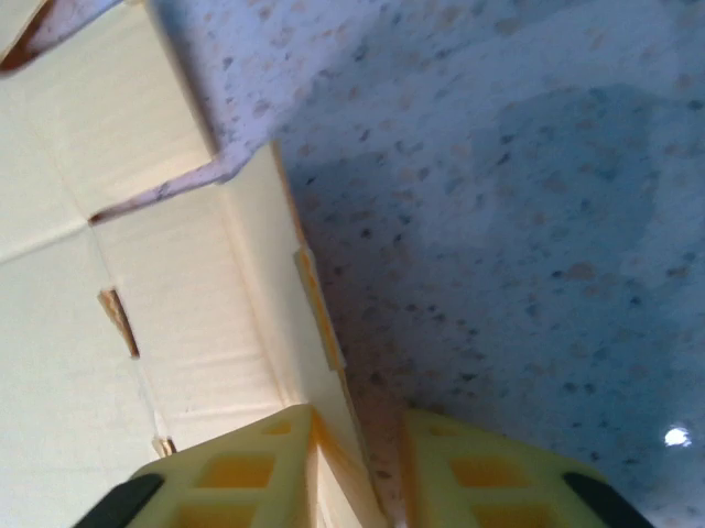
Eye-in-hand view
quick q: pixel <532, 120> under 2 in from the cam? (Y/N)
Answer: N
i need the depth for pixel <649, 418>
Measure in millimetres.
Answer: Roughly 76 mm from the viewpoint.
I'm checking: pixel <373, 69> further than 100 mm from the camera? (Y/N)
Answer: N
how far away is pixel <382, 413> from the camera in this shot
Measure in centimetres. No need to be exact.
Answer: It's roughly 10 cm from the lens.
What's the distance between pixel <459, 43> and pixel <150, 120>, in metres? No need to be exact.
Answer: Approximately 0.07 m.
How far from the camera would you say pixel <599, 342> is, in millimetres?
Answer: Approximately 76 mm.
